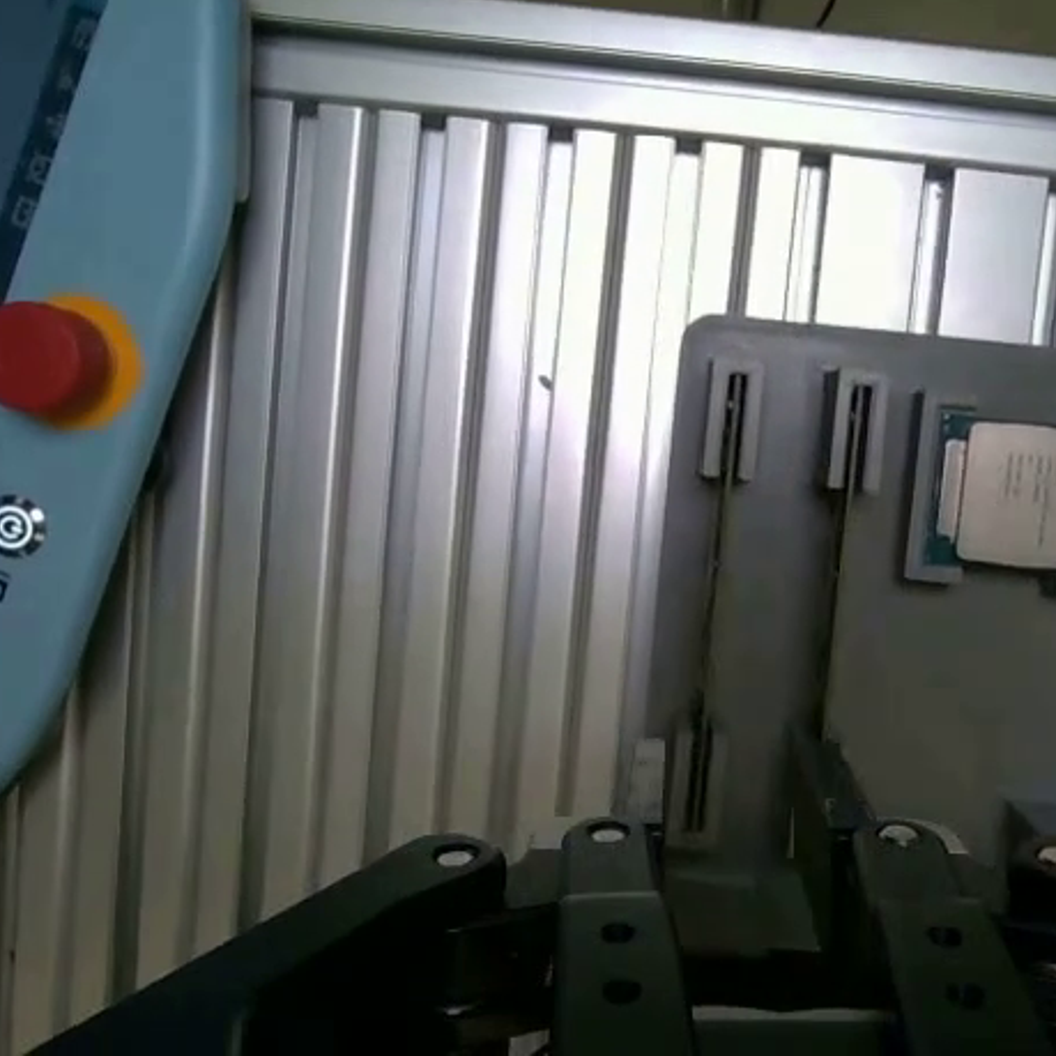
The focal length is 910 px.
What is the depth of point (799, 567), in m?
0.283
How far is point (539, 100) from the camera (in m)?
0.283
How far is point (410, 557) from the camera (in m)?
0.292
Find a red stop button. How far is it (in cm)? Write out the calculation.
Location: (37, 355)
Opposite edges: (23, 411), (57, 308)
Span in pixels = sqrt((57 - 23)**2 + (411 - 308)**2) = 108 px
Real span ~ 2.8 cm
Depth = focal length * real span / span in pixels = 910 * 2.8 / 108 = 23.6 cm
